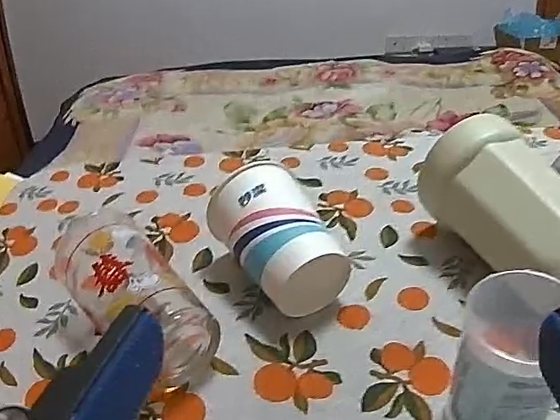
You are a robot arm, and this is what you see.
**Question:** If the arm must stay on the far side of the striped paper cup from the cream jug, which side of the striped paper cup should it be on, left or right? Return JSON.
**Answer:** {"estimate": "left"}

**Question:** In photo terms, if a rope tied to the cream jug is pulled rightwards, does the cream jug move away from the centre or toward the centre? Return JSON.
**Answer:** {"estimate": "away from the centre"}

